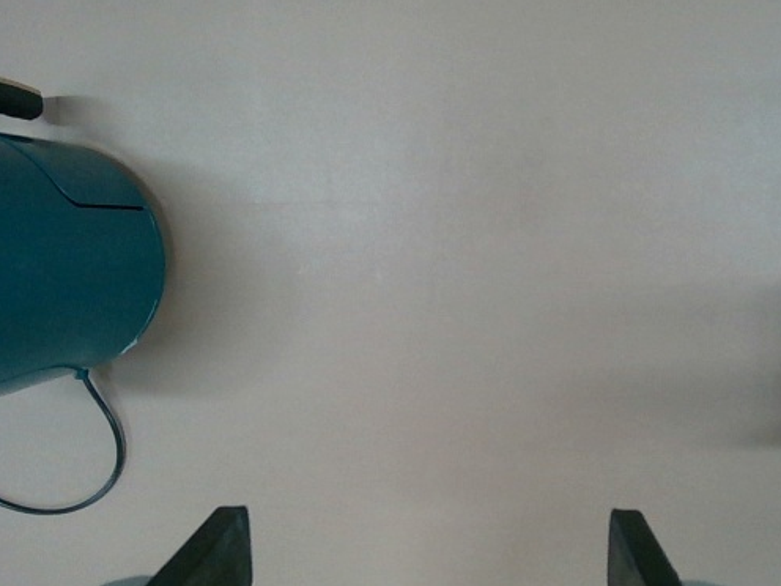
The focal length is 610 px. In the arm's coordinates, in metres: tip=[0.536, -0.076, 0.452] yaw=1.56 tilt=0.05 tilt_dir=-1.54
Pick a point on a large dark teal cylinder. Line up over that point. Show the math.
Large dark teal cylinder: at (62, 255)
Where the gripper would land: (481, 339)
Offset right in the image ≈ -0.318 m
Offset up in the image ≈ 0.089 m
Image right, in the arm's axes = (cos(yaw), sin(yaw)) = (cos(1.56), sin(1.56)) = (0.011, 1.000)
Image up, in the arm's axes = (-sin(yaw), cos(yaw)) = (-1.000, 0.011)
Move = offset right · image right + offset up · image up = -0.318 · (0.011, 1.000) + 0.089 · (-1.000, 0.011) = (-0.092, -0.317) m
Goal = tip + move = (0.536, -0.076) + (-0.092, -0.317) = (0.444, -0.393) m
Length of the move = √((-0.092)² + (-0.317)²) = 0.330 m
Lined up already (within 0.02 m)? 0.330 ≥ 0.02, so no
